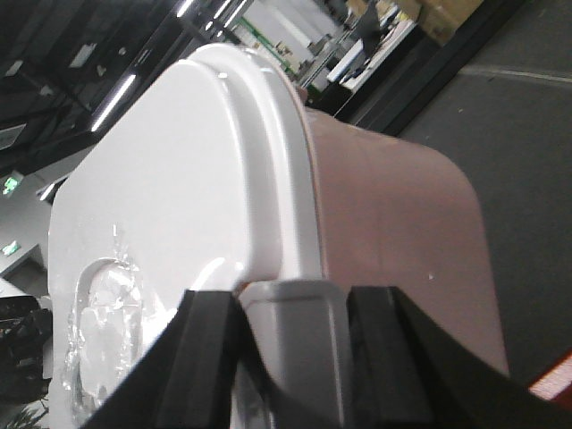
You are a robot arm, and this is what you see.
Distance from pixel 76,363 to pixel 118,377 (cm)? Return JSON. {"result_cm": 4.9}
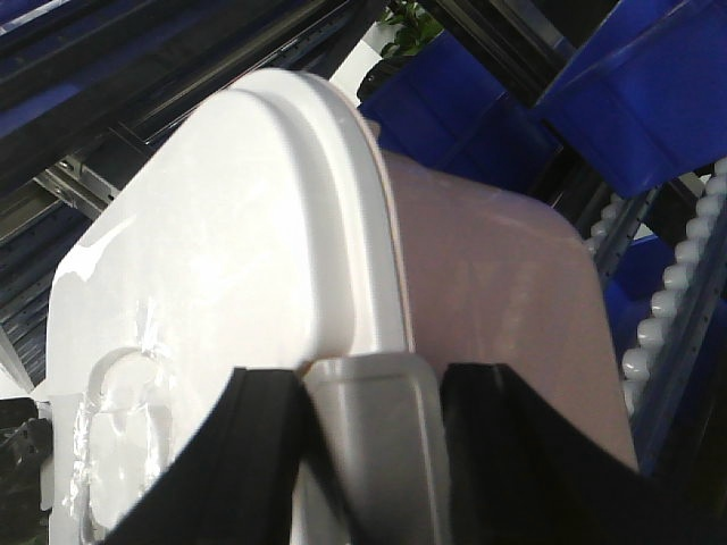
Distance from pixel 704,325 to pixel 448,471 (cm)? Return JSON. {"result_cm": 50.4}
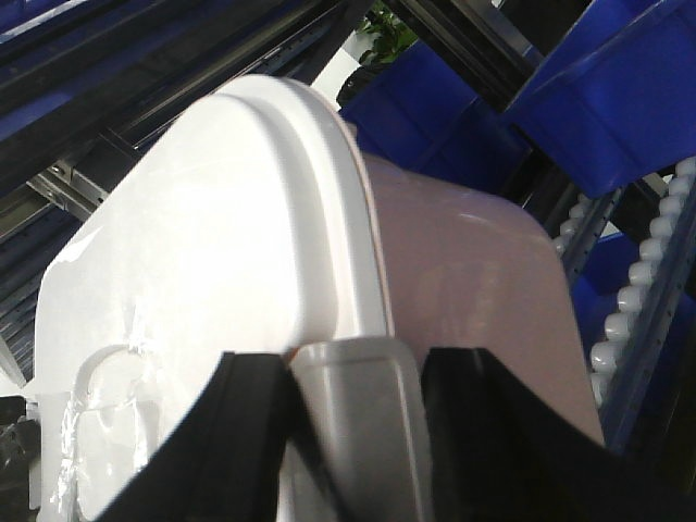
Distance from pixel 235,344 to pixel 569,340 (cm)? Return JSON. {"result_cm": 13.7}
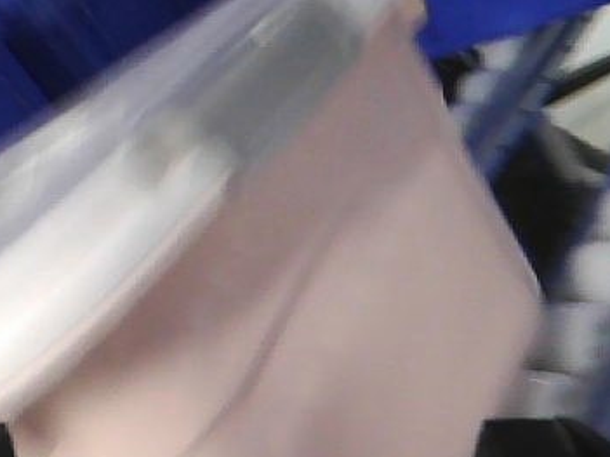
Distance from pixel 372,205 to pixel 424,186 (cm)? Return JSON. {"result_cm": 3.3}
